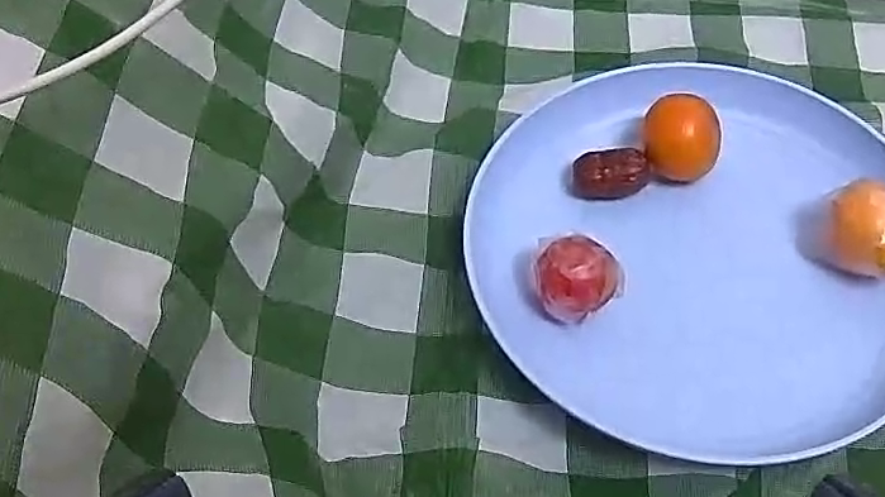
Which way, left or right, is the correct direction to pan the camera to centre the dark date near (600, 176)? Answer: Right
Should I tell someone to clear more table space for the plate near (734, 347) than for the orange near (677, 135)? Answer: Yes
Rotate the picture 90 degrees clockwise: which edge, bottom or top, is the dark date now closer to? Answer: Bottom
